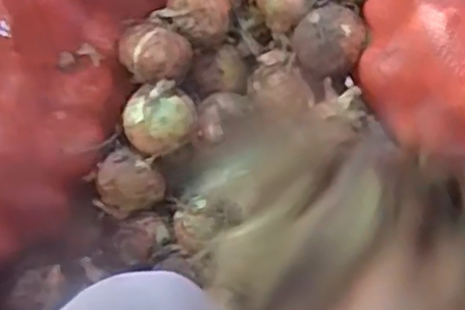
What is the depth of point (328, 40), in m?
0.88
